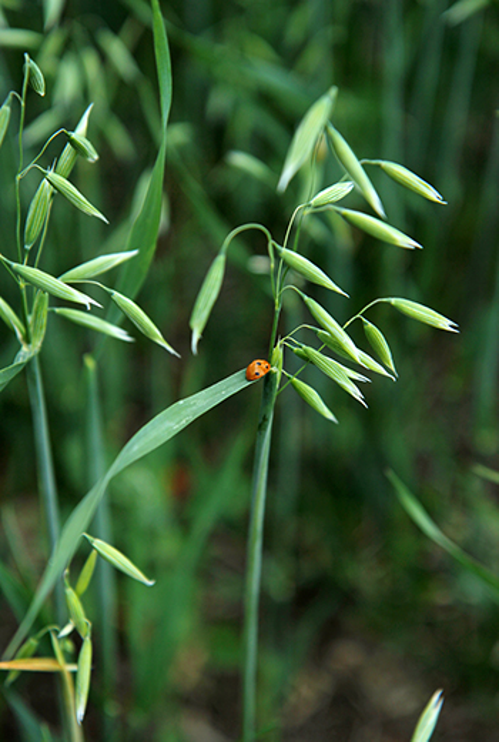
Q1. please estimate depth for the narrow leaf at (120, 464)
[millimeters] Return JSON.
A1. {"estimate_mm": 205}

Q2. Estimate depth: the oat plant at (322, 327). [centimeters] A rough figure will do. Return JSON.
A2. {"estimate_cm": 22}

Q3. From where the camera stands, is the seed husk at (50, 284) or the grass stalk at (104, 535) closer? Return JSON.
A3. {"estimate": "seed husk"}

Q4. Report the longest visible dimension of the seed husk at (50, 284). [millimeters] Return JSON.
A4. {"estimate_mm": 26}

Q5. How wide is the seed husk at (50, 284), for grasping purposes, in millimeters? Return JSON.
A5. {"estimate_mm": 4}

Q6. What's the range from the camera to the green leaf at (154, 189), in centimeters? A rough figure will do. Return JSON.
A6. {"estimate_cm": 22}

